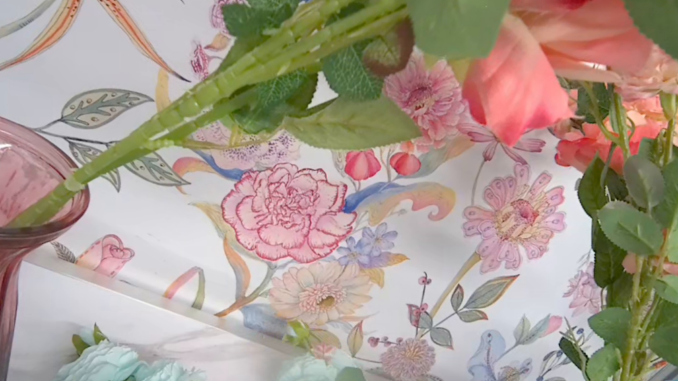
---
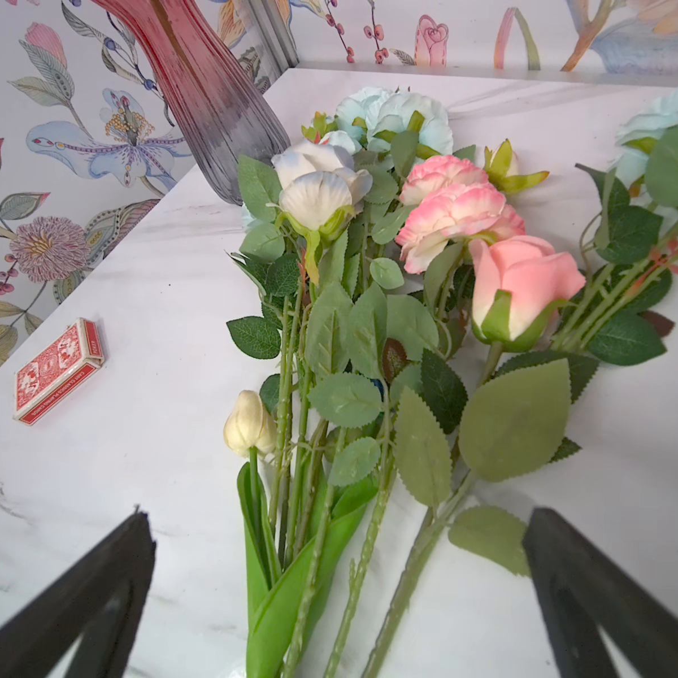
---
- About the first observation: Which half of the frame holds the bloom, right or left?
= right
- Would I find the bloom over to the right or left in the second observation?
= left
